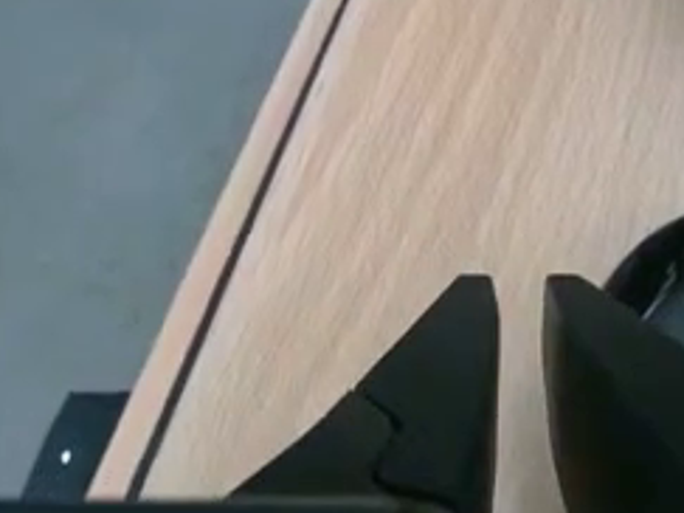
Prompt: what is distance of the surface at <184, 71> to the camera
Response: 158.9 cm

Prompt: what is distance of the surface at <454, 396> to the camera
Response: 7.5 cm

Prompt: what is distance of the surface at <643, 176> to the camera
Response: 13.6 cm

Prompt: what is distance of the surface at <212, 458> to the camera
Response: 14.3 cm

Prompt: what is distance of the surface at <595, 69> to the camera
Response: 14.6 cm

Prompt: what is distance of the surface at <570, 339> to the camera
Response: 8.9 cm

